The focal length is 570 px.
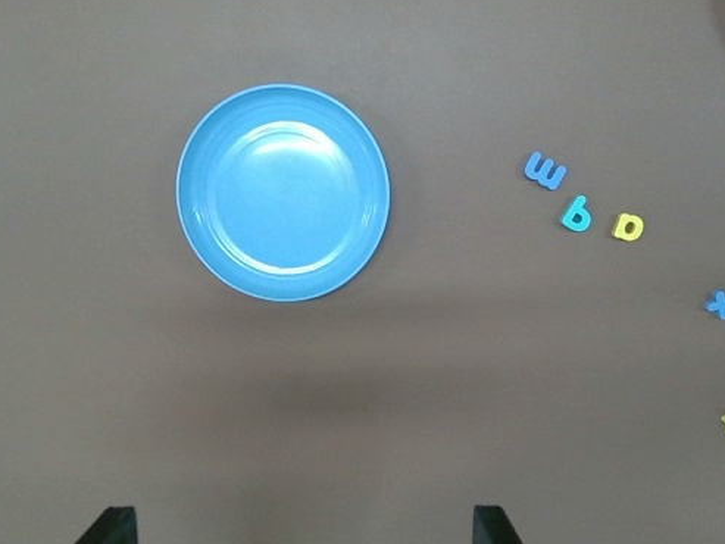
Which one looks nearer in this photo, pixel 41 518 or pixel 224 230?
pixel 224 230

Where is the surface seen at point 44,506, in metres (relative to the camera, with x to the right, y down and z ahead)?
(-0.355, 0.262, 0.607)

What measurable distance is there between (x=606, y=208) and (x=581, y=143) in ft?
0.219

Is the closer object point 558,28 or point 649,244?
point 558,28

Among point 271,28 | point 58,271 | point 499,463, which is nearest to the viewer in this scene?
point 271,28

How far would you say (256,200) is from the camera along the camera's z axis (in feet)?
1.794

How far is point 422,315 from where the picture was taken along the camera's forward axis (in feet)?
1.881

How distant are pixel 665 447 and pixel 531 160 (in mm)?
336

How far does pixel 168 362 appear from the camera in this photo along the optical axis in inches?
22.82

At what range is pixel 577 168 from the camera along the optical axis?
551mm

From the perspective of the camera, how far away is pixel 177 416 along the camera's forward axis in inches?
23.22

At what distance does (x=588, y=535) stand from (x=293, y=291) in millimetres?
423

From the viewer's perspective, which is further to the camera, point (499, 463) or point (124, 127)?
point (499, 463)

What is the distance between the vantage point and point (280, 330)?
0.575 metres

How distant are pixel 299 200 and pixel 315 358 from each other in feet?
0.524

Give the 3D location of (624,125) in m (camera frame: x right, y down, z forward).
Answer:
(0.243, -0.136, 0.545)

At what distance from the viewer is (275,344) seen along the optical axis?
57.7 centimetres

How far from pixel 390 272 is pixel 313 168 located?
0.410 feet

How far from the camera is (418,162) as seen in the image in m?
0.549

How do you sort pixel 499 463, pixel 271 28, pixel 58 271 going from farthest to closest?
pixel 499 463 > pixel 58 271 > pixel 271 28

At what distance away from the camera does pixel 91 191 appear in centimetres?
54.9

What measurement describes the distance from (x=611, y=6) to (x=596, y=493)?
48.4 centimetres

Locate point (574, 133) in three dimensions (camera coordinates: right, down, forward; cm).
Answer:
(19.7, -12.9, 54.5)
